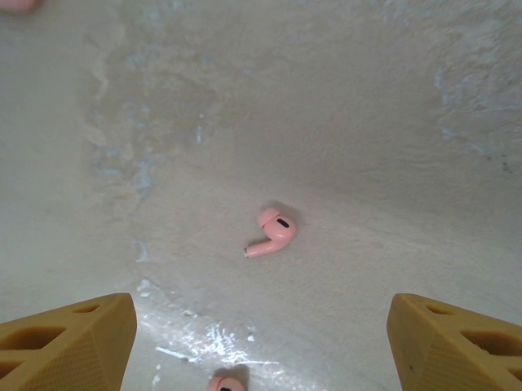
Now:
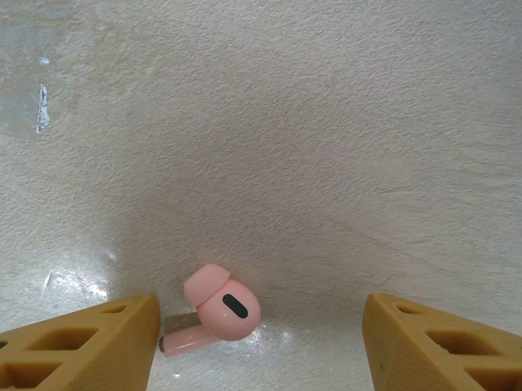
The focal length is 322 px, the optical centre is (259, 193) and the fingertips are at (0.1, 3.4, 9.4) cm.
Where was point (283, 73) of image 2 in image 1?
[306, 116]
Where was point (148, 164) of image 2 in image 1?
[242, 160]
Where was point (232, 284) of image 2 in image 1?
[281, 216]
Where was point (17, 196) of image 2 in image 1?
[183, 176]
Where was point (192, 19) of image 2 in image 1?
[266, 95]
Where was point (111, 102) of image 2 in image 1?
[228, 132]
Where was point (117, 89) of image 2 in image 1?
[231, 126]
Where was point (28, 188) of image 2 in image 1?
[188, 172]
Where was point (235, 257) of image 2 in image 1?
[284, 204]
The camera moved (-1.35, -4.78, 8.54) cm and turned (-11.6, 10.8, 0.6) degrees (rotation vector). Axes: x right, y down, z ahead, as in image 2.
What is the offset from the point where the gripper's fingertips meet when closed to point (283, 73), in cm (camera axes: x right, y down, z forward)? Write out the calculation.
Same point in image 1: (306, 116)
Lens distortion: small
With the camera's turn undone = (306, 116) rotated by (11.6, -10.8, -0.6) degrees = (245, 43)
Shift in x = 245 - 283 = -38 px
Pixels from centre = 245 - 259 = -14 px
Depth = (focal length * move right - pixels from centre * move ahead) / shift = (322 * (-1.35) - (-14) * 8.54) / (-38) = (-434.7 - (-119.56)) / (-38) = -315.14 / (-38) = 8.3 cm
Right of the camera = (x - centre x) * depth / focal length = (283 - 259) * 8.3 / 322 = 0.6 cm
Down from the camera = (y - centre y) * depth / focal length = (73 - 193) * 8.3 / 322 = -3.1 cm
Offset = (right, down, depth) - fingertips = (0.6, -3.1, 8.3) - (0.1, 3.4, 9.4) = (0.5, -6.5, -1.1) cm
Between the fingers? no
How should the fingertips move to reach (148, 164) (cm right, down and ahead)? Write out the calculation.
Same point in image 1: (242, 160)
Lens distortion: small
With the camera's turn undone = (242, 160) rotated by (11.6, -10.8, -0.6) degrees = (177, 90)
Shift in y = 90 - 164 = -74 px
Pixels from centre = 90 - 193 = -103 px
Depth = (focal length * move down - pixels from centre * move ahead) / shift = (322 * (-4.78) - (-103) * 8.54) / (-74) = (-1539.16 - (-879.62)) / (-74) = -659.54 / (-74) = 8.9 cm
Right of the camera = (x - centre x) * depth / focal length = (148 - 259) * 8.9 / 322 = -3.1 cm
Down from the camera = (y - centre y) * depth / focal length = (164 - 193) * 8.9 / 322 = -0.8 cm
Offset = (right, down, depth) - fingertips = (-3.1, -0.8, 8.9) - (0.1, 3.4, 9.4) = (-3.2, -4.2, -0.5) cm
Between the fingers? no
